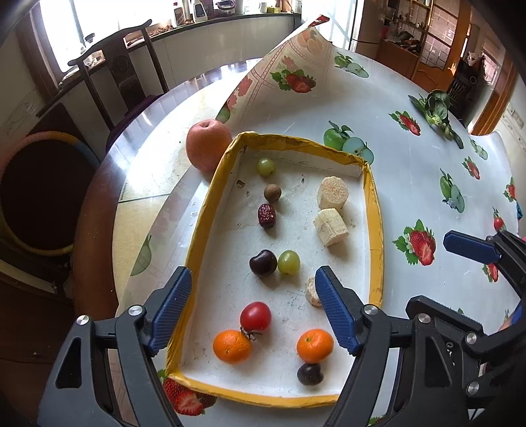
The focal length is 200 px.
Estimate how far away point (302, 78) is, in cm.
33.6
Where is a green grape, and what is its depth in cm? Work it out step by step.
Position in the image: (289, 260)
Opposite edges: (288, 250), (288, 274)
Size in the image = 274 - 250 = 24 px
True size ≈ 2.5 cm
Distance from the camera = focal length * true size / size in the image = 200 * 2.5 / 24 = 20.8 cm
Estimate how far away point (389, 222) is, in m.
0.241
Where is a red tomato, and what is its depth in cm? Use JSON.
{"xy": [256, 318], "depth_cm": 16.8}
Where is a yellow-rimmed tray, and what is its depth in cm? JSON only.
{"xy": [229, 235], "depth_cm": 23.6}
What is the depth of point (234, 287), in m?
0.207
